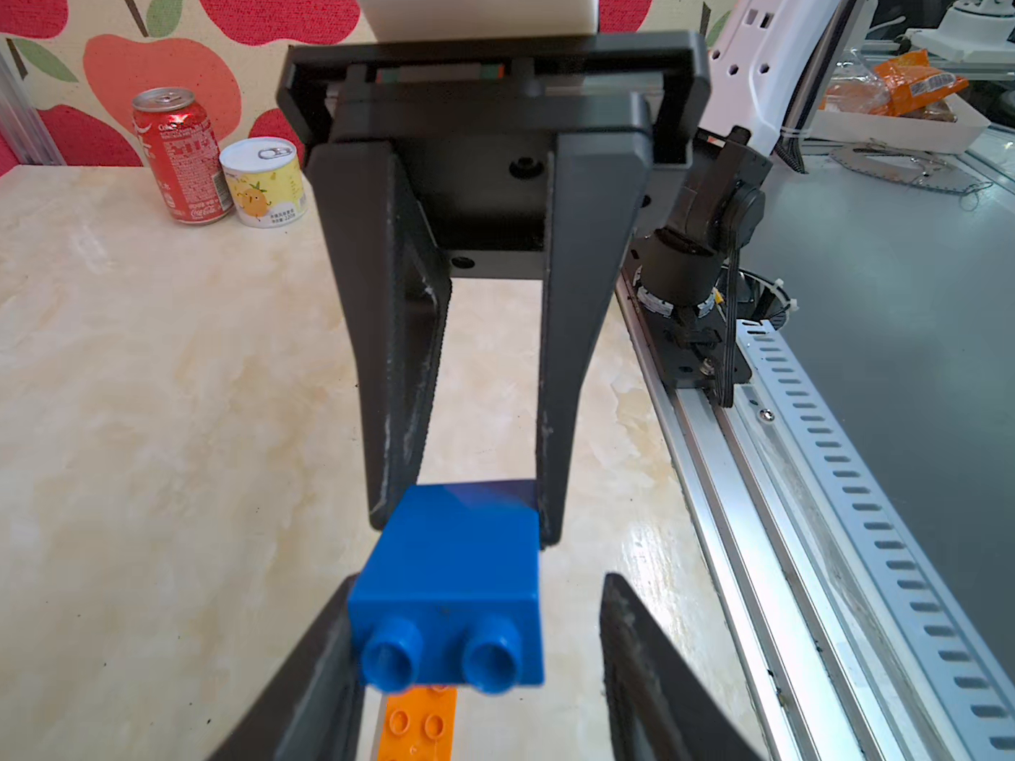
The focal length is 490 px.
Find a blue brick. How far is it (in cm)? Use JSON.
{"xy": [445, 594], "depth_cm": 7.9}
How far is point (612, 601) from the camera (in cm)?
8.6
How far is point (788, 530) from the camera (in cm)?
30.3
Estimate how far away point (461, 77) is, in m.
0.110
